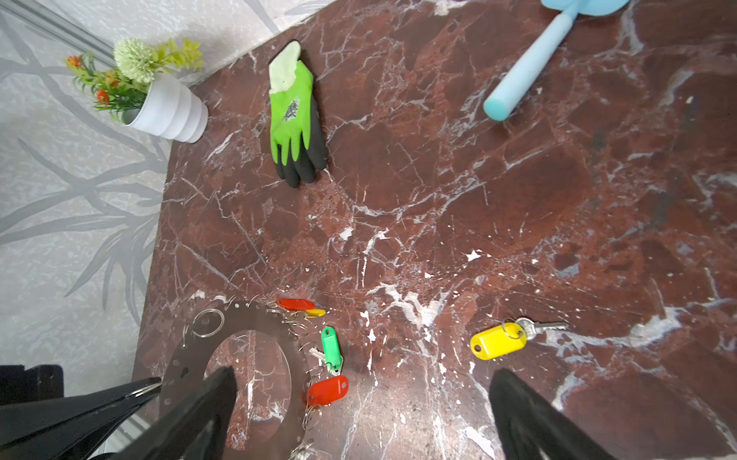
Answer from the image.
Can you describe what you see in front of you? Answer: I see a reddish-brown marbled surface with a green and black glove, a light blue handled object and a yellow key tag on it. At the lower left, a dark ring-shaped object lies with red and green tags around it. A small potted plant with a white pot is at the upper left, near a pale patterned backdrop.
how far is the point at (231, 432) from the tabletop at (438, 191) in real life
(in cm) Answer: 26.7 centimeters
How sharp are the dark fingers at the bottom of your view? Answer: Blurry and out of focus.
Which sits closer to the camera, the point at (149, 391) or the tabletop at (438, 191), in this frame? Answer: the point at (149, 391)
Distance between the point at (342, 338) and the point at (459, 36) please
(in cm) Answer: 37.1 centimeters
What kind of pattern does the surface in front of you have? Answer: It has a marble-like pattern of pale, irregular veins running through reddish brown.
